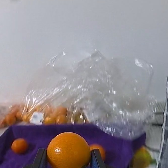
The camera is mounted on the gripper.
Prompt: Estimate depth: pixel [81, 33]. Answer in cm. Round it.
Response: 48

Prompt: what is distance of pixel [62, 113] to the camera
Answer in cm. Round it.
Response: 44

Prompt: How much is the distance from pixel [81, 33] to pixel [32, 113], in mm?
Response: 310

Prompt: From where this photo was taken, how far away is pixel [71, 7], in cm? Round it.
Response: 46

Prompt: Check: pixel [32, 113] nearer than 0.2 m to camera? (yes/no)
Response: No.

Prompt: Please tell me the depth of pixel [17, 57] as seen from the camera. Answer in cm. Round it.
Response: 54

